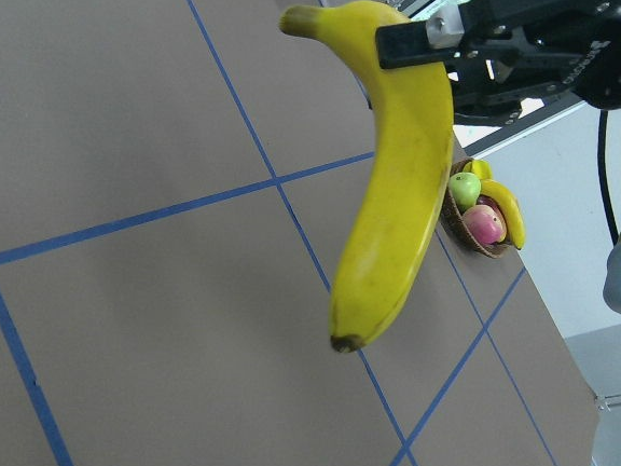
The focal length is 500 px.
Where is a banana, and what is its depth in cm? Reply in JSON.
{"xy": [380, 262], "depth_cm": 24.9}
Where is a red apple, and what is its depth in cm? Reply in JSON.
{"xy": [481, 219], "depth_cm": 101.1}
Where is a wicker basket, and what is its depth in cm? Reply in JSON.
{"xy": [452, 217], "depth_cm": 102.4}
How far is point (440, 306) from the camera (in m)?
0.884
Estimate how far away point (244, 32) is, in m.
0.787
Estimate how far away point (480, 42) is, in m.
0.241
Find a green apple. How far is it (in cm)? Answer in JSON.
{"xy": [464, 182], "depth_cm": 104.5}
